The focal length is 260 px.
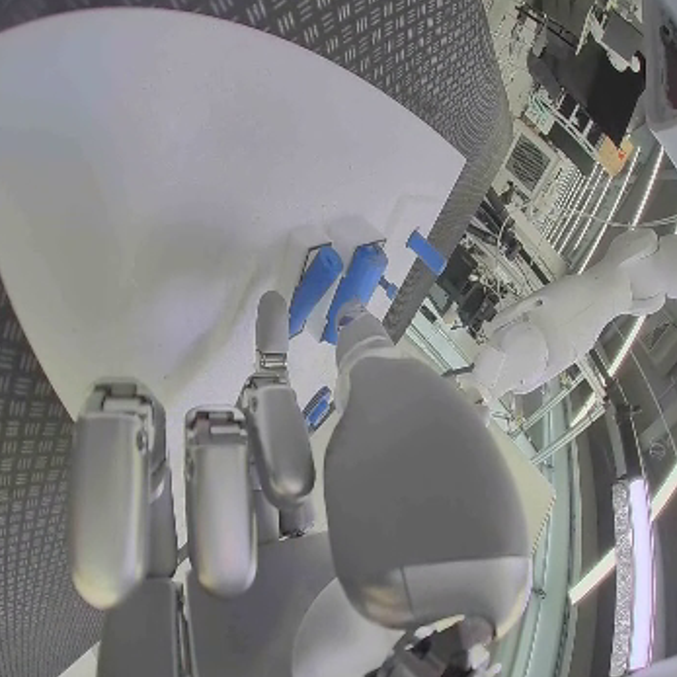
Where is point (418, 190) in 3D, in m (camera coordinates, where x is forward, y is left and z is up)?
(0.217, -0.071, 0.106)

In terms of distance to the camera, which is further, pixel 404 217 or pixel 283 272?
pixel 404 217

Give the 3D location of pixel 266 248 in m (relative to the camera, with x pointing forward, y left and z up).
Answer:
(0.119, 0.034, 0.034)

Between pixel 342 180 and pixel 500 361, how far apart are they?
0.326 meters

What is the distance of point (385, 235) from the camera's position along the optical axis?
0.695 feet

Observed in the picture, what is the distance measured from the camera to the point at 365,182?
15.2 cm

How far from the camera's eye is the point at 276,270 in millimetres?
133

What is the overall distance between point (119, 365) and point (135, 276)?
0.110 ft

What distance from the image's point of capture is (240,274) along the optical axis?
0.115m

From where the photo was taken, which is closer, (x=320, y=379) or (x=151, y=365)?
(x=151, y=365)

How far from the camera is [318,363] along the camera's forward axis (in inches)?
10.80

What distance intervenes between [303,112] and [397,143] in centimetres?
8.4

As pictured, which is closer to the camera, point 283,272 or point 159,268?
point 159,268

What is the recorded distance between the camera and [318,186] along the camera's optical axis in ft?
0.405

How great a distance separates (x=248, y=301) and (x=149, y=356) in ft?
0.177

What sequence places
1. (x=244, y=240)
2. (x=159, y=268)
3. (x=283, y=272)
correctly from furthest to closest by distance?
(x=283, y=272), (x=244, y=240), (x=159, y=268)

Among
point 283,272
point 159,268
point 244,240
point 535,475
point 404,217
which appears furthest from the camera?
point 535,475

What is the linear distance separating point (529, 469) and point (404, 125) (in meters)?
1.354

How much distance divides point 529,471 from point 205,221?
1422 millimetres

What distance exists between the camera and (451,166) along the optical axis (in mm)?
253

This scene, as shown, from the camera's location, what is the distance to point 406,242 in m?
0.259

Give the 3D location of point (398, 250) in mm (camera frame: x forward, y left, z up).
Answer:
(262, -62, 72)

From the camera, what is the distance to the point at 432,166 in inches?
8.41
